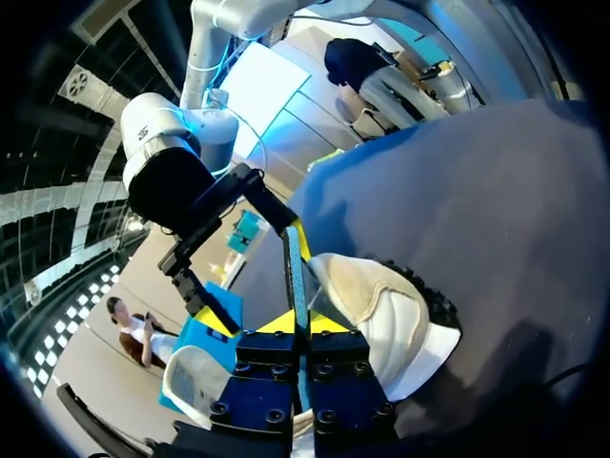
Need the closer of pixel (156, 253) and pixel (346, 312) to the camera.
=> Pixel (346, 312).
How far from pixel (394, 198) is pixel (176, 81)?
=> 6135 mm.
Estimate the camera's range to pixel (394, 198).
=> 286 mm.
